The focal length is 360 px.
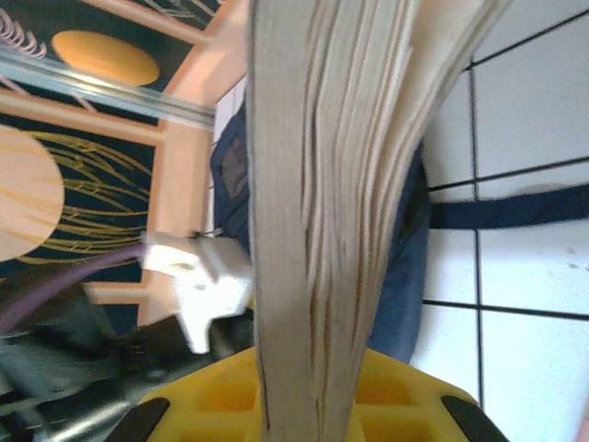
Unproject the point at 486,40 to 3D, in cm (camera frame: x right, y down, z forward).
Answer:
(15.9, -15.2, 29.8)

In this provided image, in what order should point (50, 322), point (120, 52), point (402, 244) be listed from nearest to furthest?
point (50, 322)
point (402, 244)
point (120, 52)

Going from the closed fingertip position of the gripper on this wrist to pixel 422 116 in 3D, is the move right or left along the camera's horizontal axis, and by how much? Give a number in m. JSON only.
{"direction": "right", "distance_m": 0.020}

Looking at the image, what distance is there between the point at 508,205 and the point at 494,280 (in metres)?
0.057

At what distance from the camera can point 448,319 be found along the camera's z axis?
0.978 feet

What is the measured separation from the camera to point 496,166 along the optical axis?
0.916 ft

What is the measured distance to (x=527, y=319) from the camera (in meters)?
0.249

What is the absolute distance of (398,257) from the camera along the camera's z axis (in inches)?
12.08

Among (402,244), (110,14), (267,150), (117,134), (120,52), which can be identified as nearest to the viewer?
(267,150)

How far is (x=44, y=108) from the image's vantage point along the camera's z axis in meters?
0.706

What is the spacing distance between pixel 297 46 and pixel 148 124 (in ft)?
2.796

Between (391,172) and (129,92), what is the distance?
2.766 feet

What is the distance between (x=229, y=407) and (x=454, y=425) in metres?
0.041

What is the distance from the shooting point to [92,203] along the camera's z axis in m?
0.740

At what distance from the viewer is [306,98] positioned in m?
0.055

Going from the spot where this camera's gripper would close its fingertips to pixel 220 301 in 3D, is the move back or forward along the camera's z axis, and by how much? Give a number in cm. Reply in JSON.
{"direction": "forward", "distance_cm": 15.3}

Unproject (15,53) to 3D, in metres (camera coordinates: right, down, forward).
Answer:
(-0.513, -0.314, 0.663)

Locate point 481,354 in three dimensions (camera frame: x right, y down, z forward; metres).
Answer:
(0.142, 0.098, 0.272)

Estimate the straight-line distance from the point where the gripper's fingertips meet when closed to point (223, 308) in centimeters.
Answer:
17.1

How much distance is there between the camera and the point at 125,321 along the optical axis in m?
0.755

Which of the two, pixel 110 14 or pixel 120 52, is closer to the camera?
pixel 110 14

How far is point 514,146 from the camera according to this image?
0.269m

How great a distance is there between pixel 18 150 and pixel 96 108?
0.166 meters

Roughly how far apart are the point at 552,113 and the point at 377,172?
10.24 inches

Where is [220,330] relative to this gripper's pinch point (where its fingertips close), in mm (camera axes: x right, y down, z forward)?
(-55, 41, 167)

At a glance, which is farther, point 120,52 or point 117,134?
point 117,134

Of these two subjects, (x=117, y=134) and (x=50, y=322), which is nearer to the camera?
(x=50, y=322)
